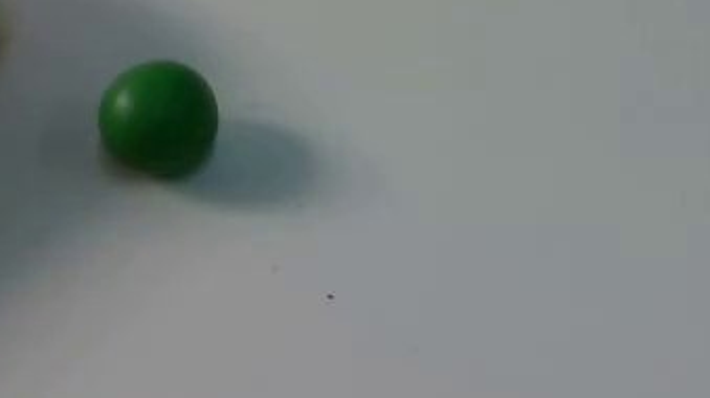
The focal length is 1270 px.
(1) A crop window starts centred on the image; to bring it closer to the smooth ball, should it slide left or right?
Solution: Left
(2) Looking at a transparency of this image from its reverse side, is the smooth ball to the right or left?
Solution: Right
